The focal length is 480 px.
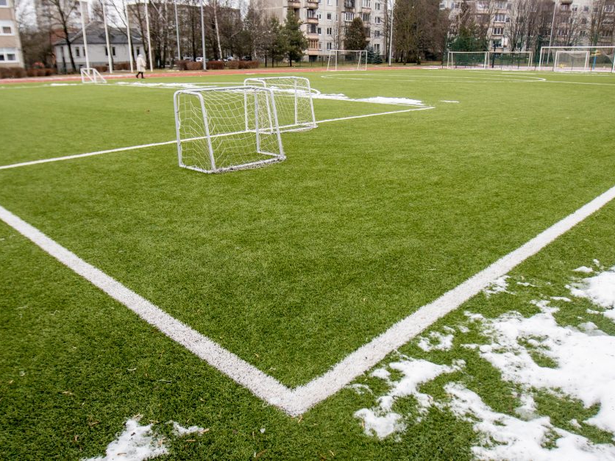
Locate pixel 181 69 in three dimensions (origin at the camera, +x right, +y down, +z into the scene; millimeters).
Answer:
(-12638, -16155, 48793)

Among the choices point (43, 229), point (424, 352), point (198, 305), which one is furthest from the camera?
point (43, 229)

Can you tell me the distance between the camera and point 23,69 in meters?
48.0

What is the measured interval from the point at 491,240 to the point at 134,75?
41.6m

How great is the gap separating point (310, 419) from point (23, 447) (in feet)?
4.04

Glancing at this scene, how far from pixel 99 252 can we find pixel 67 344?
144 cm

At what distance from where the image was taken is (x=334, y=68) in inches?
2028

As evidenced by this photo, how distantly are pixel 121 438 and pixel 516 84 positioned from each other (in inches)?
1016

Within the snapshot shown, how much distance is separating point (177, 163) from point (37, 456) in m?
5.85

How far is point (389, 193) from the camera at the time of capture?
18.4 feet

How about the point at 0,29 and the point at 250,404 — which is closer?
the point at 250,404

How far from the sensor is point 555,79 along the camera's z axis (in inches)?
1140

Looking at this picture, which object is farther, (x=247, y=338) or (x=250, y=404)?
(x=247, y=338)

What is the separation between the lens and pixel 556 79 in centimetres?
2897

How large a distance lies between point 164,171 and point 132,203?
1.58 metres

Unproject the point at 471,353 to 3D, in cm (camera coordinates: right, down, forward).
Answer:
(91, 68, 266)

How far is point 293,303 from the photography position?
3.22 metres

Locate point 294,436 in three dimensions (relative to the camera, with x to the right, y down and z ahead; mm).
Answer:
(-56, 899, 2111)

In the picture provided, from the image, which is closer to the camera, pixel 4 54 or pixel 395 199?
pixel 395 199

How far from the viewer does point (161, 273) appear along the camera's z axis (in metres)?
3.71

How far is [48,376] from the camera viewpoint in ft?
8.34

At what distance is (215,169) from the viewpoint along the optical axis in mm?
6780

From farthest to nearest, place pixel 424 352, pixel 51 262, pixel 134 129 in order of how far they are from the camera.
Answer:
pixel 134 129 > pixel 51 262 > pixel 424 352
